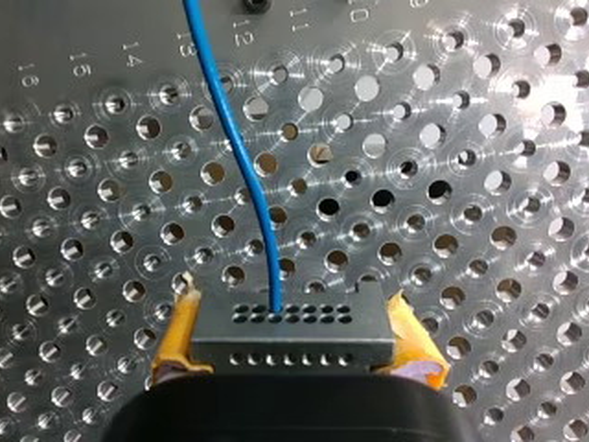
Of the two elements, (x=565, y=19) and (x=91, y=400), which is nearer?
(x=565, y=19)

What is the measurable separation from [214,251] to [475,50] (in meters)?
0.116

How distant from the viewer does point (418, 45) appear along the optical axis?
0.192 metres

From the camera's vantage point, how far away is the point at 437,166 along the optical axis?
7.83 inches

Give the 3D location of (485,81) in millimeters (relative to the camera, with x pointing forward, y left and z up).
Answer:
(193, -65, 47)

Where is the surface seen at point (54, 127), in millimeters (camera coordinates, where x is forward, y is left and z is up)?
(205, 89, 34)

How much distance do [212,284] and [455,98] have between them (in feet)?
0.367

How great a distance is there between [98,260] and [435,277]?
0.129 meters

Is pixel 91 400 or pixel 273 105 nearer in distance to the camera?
pixel 273 105

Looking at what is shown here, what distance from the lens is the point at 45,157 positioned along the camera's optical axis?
0.207 m

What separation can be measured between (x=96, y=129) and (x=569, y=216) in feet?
0.570

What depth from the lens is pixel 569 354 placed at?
0.209 meters

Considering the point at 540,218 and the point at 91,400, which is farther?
the point at 91,400

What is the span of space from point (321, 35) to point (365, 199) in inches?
2.33

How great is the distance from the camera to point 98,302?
0.711ft

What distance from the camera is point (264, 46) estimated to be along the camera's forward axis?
195 mm

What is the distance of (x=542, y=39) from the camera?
0.620 feet

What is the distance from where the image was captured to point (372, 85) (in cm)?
19.5

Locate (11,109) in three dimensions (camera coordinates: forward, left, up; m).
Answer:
(0.205, 0.104, 0.041)

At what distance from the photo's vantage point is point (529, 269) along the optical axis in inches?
8.02

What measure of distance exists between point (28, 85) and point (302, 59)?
3.95 inches
